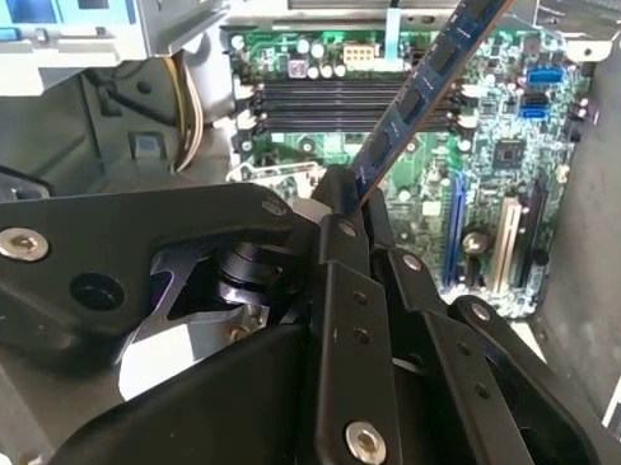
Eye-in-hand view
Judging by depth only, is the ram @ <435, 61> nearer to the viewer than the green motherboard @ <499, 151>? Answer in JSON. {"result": true}
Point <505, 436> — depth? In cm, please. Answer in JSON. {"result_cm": 7.4}
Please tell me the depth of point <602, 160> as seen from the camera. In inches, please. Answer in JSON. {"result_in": 12.7}
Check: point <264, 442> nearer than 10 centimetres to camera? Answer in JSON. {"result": true}
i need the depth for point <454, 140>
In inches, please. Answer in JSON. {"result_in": 13.9}
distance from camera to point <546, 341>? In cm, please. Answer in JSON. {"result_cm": 41.4}
